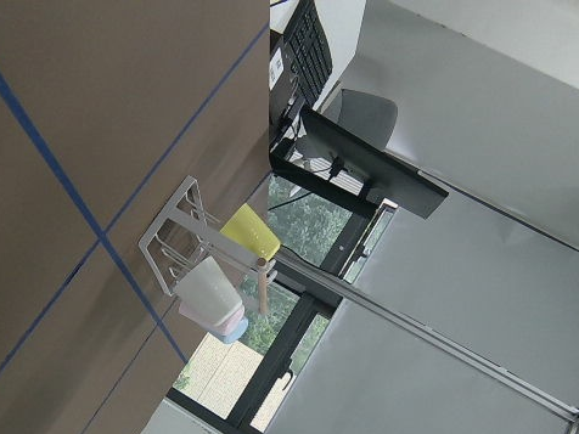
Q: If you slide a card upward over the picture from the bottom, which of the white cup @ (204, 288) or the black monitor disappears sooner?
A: The white cup.
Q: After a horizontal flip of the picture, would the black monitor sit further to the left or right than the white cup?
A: Left.
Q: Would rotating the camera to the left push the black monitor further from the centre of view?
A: Yes.
